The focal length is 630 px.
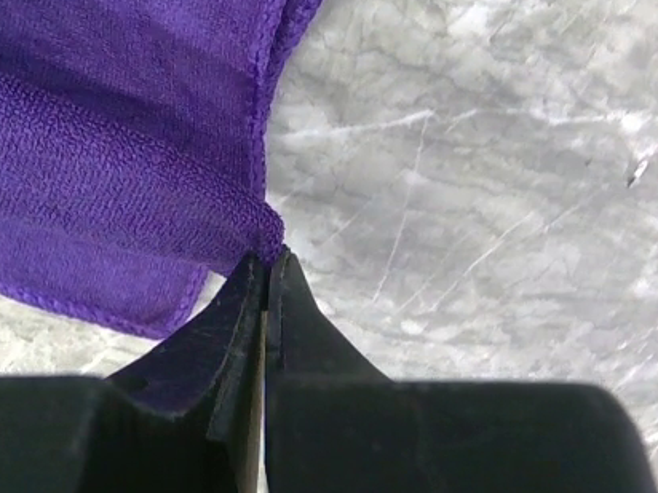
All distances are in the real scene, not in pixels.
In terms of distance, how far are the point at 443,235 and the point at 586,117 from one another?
6.0 cm

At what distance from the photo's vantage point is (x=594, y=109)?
205mm

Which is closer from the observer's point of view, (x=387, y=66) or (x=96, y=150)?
(x=96, y=150)

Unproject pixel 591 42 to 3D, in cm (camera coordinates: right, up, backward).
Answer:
(8.1, 6.3, -19.3)

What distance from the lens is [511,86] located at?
19.4 centimetres

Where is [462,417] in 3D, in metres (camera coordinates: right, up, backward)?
(0.007, -0.009, -0.034)

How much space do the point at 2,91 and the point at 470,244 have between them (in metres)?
0.153

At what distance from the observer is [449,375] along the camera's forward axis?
251 millimetres

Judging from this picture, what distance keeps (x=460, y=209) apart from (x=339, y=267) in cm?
4.5

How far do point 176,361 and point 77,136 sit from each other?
0.086 metres

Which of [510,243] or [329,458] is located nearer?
[329,458]

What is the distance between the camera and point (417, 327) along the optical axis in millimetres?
235

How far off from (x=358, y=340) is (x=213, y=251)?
0.288 feet

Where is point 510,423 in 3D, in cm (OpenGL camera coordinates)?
(0.9, -0.9, -3.4)

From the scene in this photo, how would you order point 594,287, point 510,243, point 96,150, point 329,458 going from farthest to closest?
point 594,287 > point 510,243 > point 96,150 > point 329,458

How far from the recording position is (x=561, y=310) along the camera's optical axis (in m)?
0.248

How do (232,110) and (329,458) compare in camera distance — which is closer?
(329,458)

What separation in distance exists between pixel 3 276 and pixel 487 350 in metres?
0.174

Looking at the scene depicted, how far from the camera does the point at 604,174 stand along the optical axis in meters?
0.220

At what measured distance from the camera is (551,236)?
8.98 inches

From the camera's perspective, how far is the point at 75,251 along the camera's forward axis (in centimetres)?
18.5

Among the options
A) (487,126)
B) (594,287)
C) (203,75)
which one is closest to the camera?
(203,75)

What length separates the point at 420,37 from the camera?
179 millimetres
